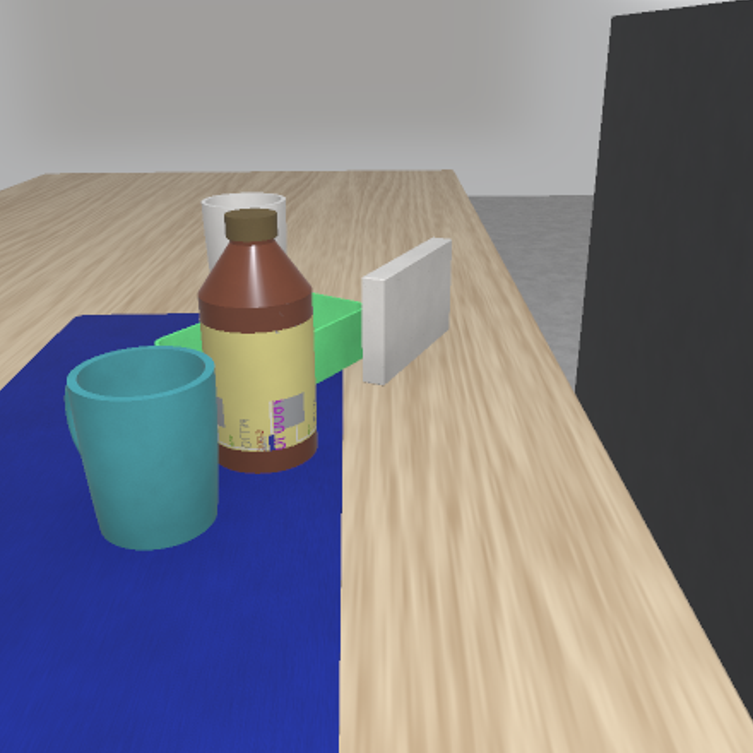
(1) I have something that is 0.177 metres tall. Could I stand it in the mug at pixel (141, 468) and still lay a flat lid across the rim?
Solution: no
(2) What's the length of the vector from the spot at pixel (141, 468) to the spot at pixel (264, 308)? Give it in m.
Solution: 0.111 metres
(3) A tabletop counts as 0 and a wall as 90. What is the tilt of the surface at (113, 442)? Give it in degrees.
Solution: 88 deg
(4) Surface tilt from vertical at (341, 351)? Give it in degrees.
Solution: 0 deg
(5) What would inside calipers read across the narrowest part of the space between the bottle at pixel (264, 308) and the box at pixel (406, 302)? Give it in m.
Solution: 0.090 metres
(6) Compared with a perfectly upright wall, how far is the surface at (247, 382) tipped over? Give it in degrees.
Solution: 0 deg
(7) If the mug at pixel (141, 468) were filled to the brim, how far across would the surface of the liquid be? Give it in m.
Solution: 0.064 metres
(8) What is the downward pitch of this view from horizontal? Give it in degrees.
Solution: 23 deg
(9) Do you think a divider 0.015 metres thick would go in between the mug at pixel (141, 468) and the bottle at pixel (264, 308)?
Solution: yes
